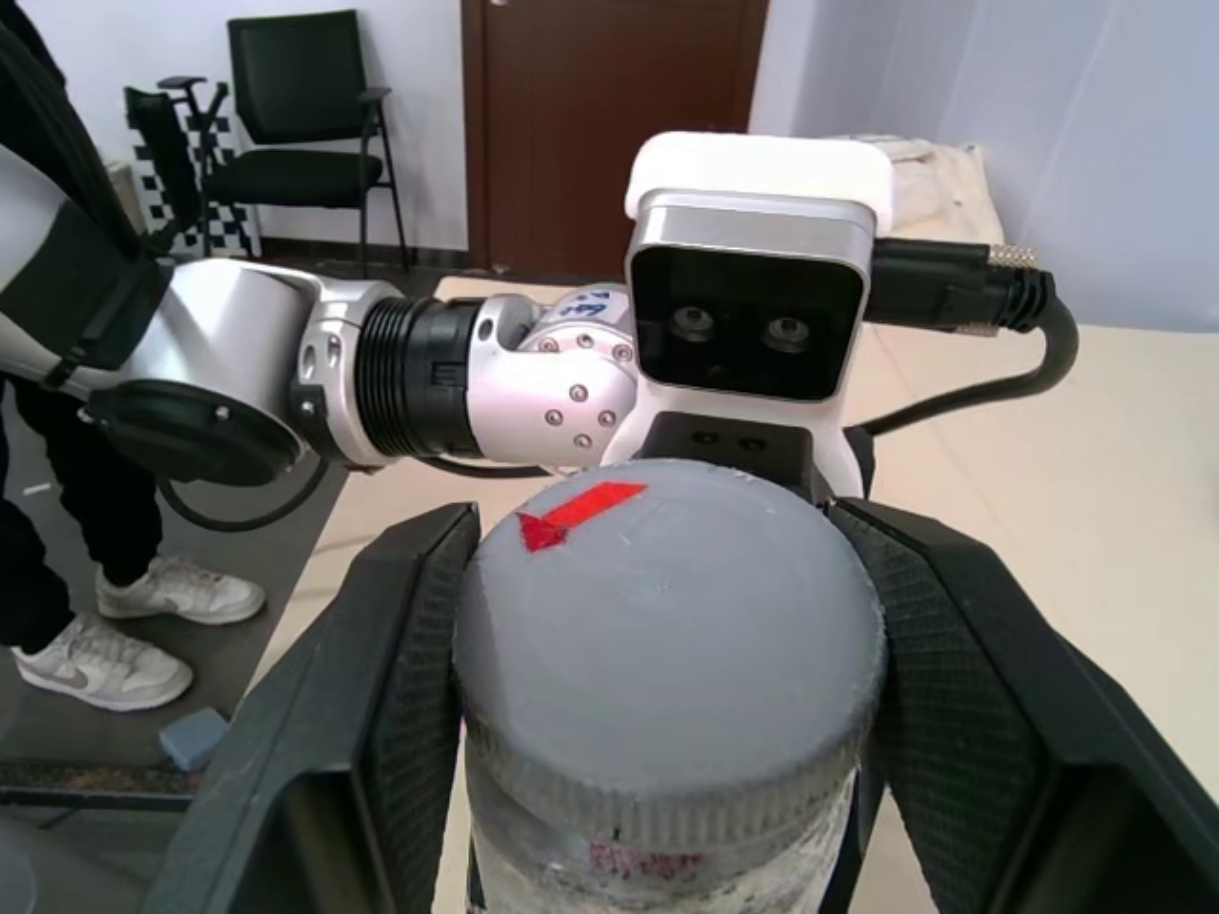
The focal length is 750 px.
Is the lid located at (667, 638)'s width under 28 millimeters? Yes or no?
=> No
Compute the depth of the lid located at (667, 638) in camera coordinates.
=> 7.6 centimeters
